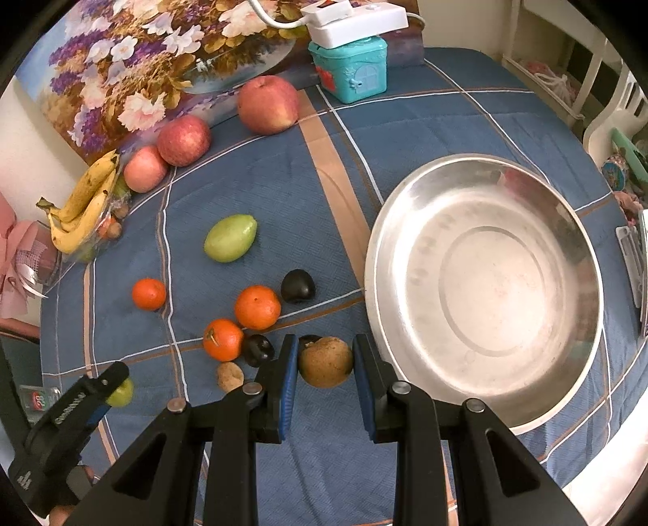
- Distance of the metal tray at (x=484, y=287) relative to the brown round fruit at (x=325, y=360)?
- 6 in
- Does the brown round fruit at (x=325, y=360) surpass 1.4 in in width?
- No
- Tell me how far into the scene the brown round fruit at (x=325, y=360) sits, measured from the camera.
- 4 in
